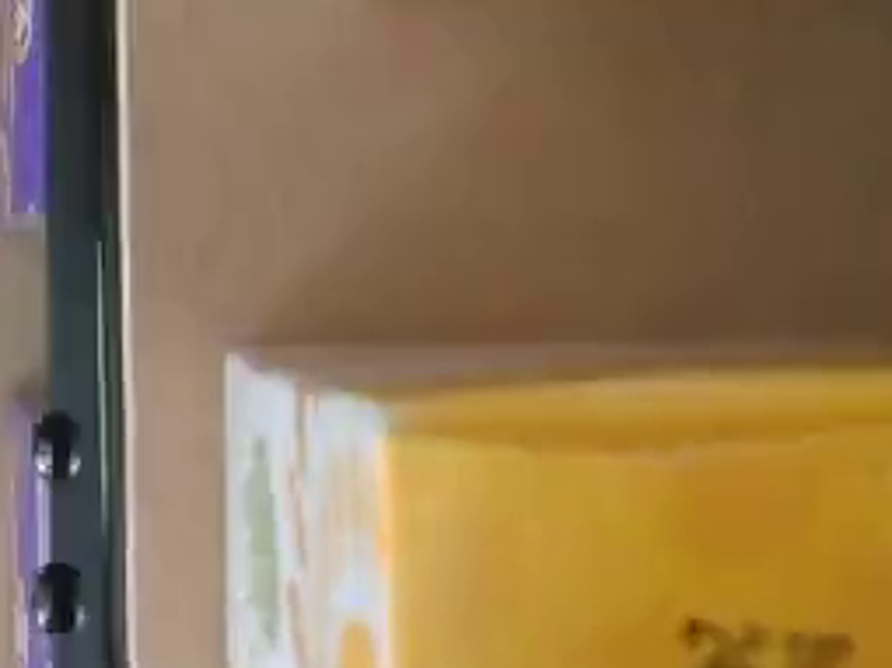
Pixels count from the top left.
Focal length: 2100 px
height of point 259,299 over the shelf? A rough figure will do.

0.00 m

